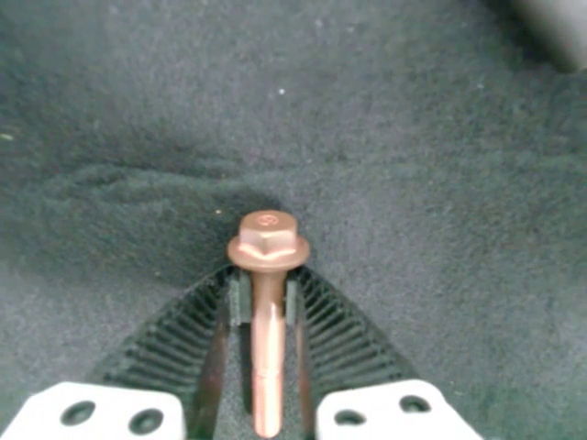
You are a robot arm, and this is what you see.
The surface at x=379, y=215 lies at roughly 4.5 in from the camera.
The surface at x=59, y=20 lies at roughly 4.0 in from the camera.
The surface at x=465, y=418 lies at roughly 5.3 in from the camera.
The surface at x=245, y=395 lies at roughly 5.3 in from the camera.
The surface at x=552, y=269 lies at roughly 4.7 in from the camera.
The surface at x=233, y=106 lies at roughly 4.2 in from the camera.
